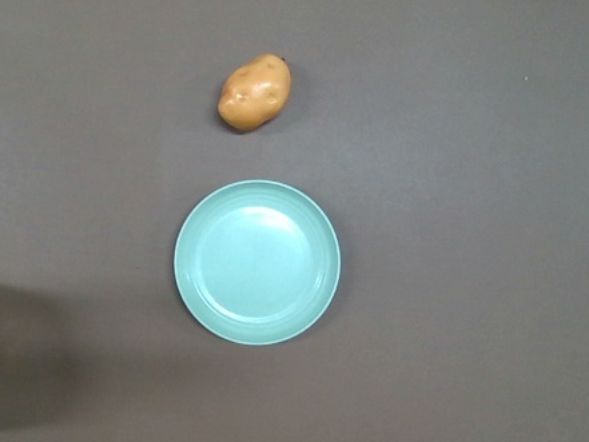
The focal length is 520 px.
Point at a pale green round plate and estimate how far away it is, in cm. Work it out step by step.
Pixel: (258, 262)
Edge pixels: (174, 263), (341, 263)
Size in pixels = 341 - 174 = 167 px
True size ≈ 20.0 cm
Distance from the camera = focal length · true size / size in pixels = 520 · 20.0 / 167 = 62.3 cm
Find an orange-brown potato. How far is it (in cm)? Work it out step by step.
Pixel: (255, 92)
Edge pixels: (219, 116), (290, 71)
Size in pixels = √((290 - 219)² + (116 - 71)²) = 84 px
True size ≈ 9.3 cm
Distance from the camera = focal length · true size / size in pixels = 520 · 9.3 / 84 = 57.6 cm
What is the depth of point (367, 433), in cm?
66.0
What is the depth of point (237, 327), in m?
0.638
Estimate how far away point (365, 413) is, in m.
0.657
